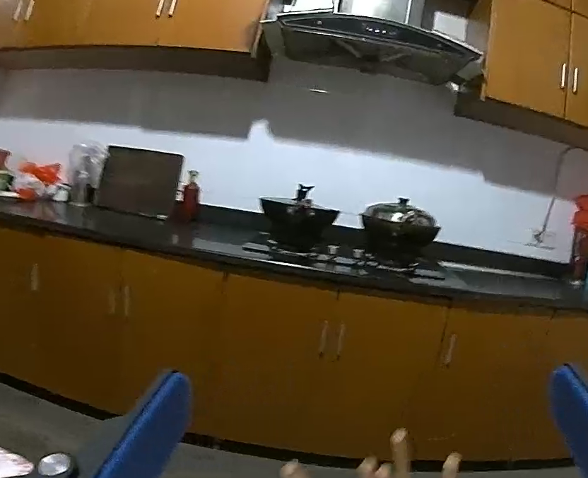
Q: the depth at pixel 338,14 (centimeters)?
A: approx. 145.3 cm
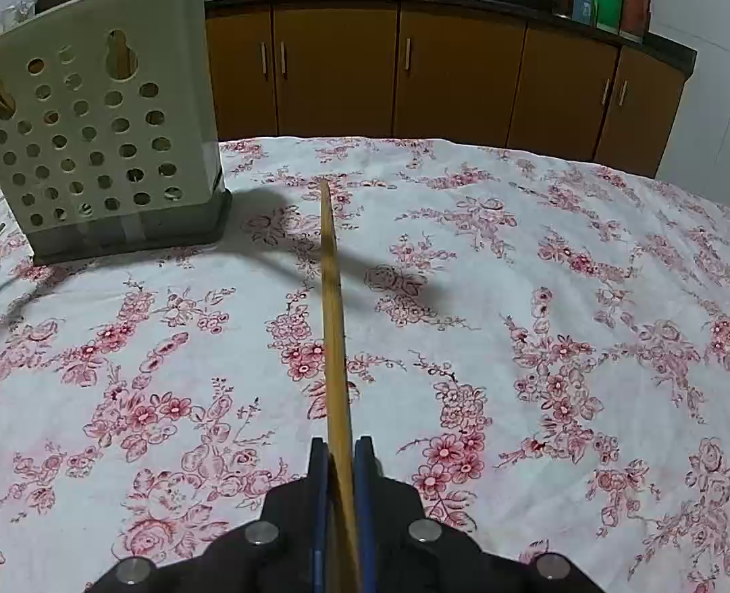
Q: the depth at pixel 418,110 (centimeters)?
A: approx. 130.0 cm
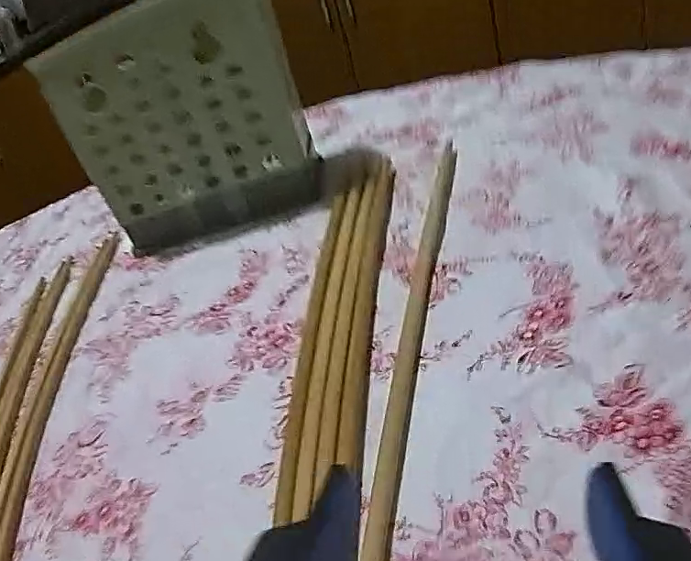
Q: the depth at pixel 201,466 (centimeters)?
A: approx. 20.6 cm
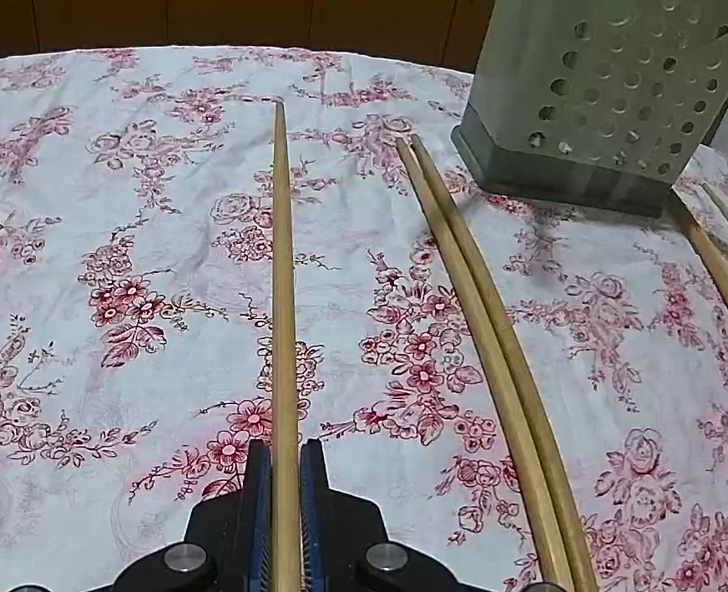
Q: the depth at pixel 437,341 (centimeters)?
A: approx. 17.0 cm
